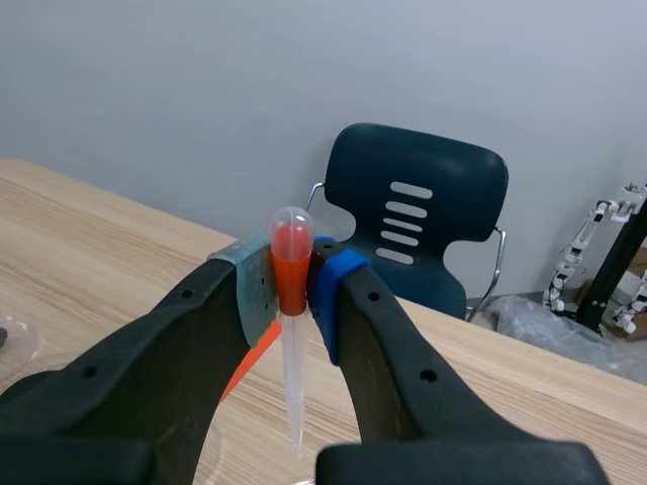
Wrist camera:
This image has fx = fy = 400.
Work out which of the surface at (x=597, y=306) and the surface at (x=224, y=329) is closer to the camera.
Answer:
surface at (x=224, y=329)
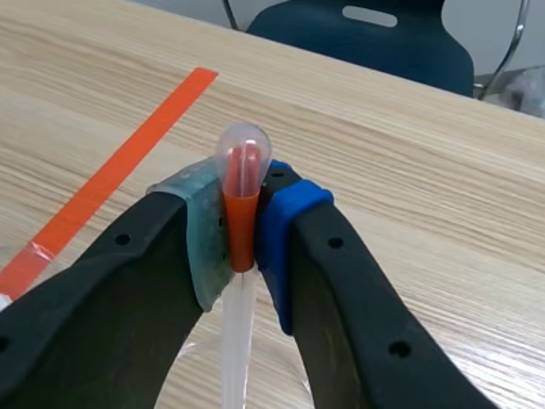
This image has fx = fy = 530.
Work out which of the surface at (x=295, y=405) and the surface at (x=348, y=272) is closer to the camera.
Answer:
surface at (x=348, y=272)
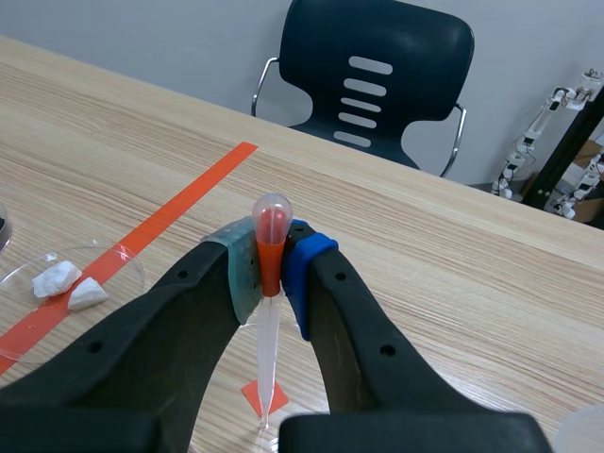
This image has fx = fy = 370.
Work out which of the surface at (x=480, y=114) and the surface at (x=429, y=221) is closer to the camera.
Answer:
surface at (x=429, y=221)
